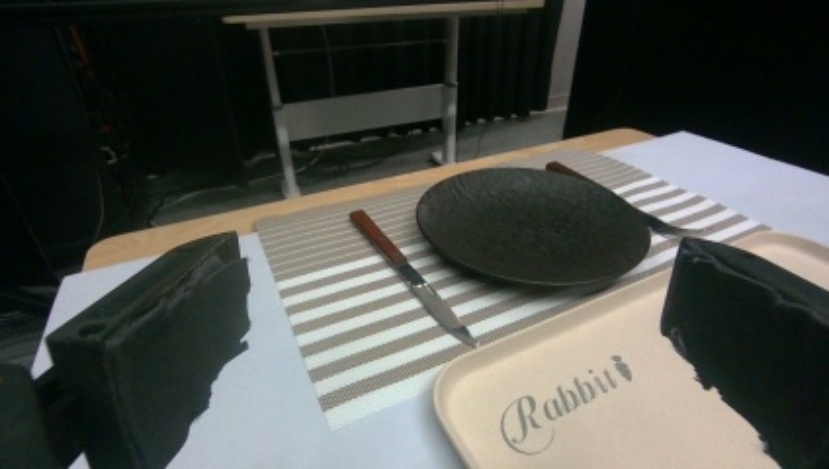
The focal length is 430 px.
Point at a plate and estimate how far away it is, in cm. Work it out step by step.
Position in the image: (530, 227)
Edge pixels: (416, 214), (649, 239)
Size in pixels = sqrt((649 - 416)**2 + (239 - 214)**2) = 234 px
Real size ~ 20.3 cm
Depth = focal length * real size / size in pixels = 430 * 20.3 / 234 = 37.3 cm
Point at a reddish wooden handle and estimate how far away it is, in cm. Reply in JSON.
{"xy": [360, 219], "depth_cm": 41.9}
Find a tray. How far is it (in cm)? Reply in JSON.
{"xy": [579, 395], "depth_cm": 25.3}
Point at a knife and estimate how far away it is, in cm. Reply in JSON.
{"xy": [421, 288], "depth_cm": 33.8}
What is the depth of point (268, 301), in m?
0.33
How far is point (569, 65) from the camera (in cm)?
272.6
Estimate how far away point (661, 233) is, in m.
0.41
